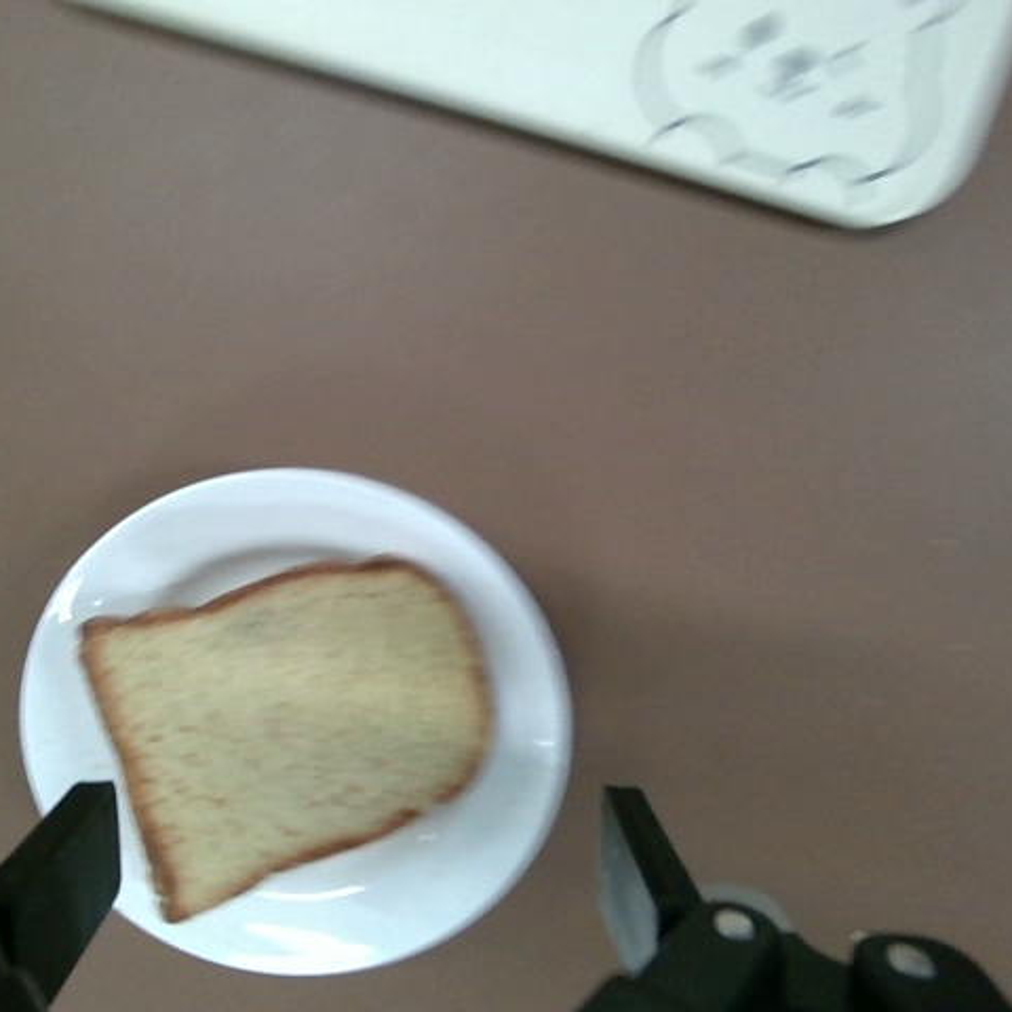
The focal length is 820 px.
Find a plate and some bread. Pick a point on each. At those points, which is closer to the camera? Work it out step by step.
Plate: pixel (365, 907), depth: about 36.3 cm
Bread: pixel (285, 717), depth: about 31.2 cm
Depths: 31.2 < 36.3
Closer to the camera: bread
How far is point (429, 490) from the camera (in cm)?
35.2
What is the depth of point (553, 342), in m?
0.34
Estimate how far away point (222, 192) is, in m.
0.33
